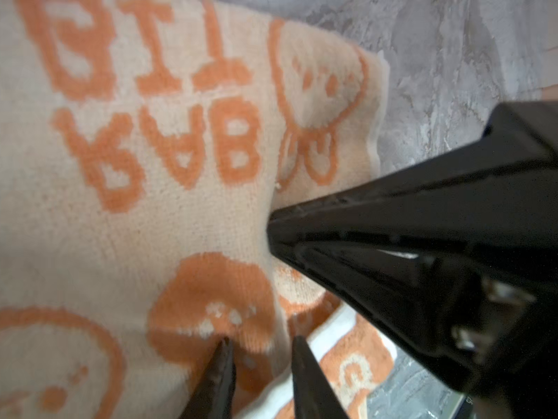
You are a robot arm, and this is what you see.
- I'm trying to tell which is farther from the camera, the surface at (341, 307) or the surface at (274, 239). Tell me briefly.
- It's the surface at (341, 307).
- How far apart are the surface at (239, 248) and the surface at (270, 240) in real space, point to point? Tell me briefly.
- It comes to 0.6 inches.
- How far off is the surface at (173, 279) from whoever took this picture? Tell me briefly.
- Estimated at 2.8 inches.
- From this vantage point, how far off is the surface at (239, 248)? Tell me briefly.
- Somewhere near 3.2 inches.
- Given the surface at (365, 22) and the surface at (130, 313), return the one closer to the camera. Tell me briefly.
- The surface at (130, 313), it seems.
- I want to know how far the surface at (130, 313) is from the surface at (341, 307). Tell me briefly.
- It's about 4.0 inches.
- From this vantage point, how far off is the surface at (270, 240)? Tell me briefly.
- 3.6 inches, roughly.
